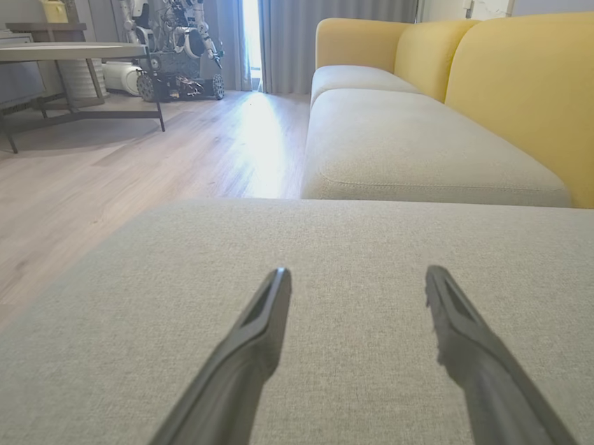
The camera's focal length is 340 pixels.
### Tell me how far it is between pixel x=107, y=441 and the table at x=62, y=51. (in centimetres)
Looks like 207.3 cm.

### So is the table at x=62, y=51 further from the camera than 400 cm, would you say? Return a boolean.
false

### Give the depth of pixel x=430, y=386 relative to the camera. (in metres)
About 0.208 m from the camera.

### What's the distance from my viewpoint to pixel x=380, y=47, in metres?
I'd say 2.640 m.

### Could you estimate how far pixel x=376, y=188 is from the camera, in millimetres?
642 mm from the camera.

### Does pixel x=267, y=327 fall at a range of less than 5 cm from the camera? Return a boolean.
false

